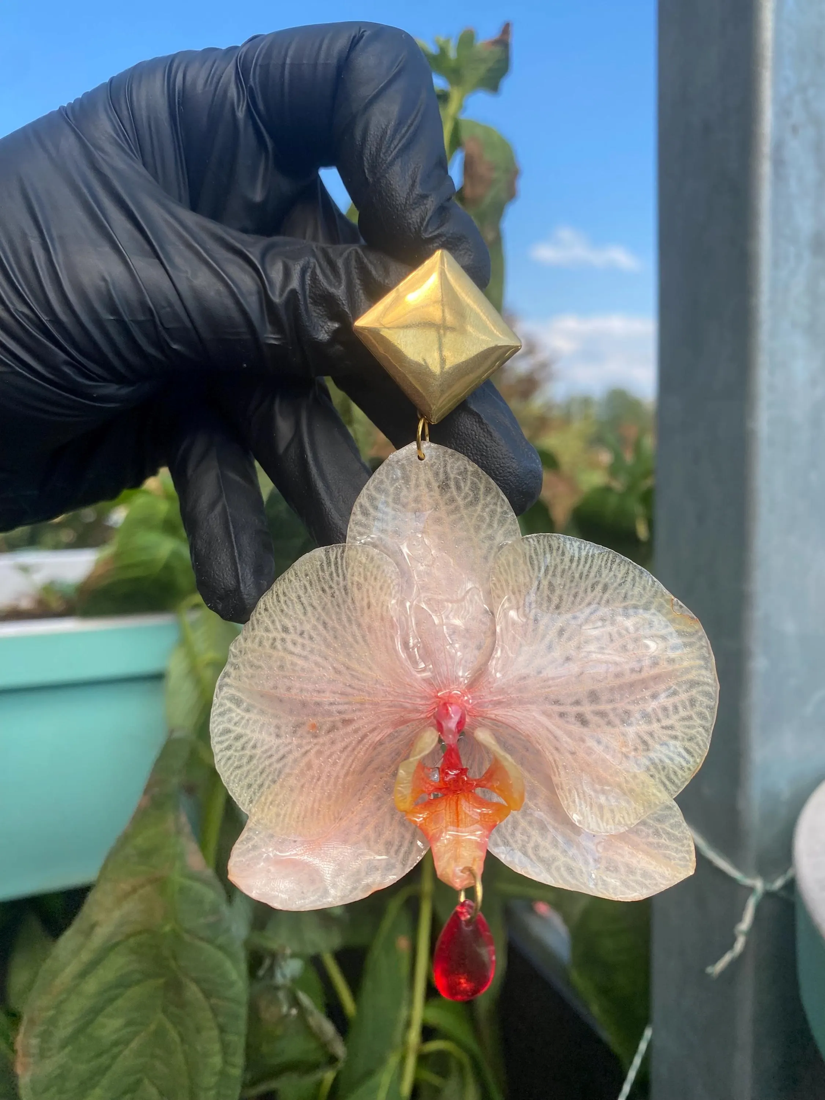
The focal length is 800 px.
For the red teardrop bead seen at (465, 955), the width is 1.1 cm.
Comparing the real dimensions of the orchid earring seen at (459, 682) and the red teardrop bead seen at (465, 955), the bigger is the orchid earring.
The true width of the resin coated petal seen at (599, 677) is 4.2 cm.
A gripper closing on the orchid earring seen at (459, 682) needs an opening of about 8.9 cm.
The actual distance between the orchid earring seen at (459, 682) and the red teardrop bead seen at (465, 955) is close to 4.9 cm.
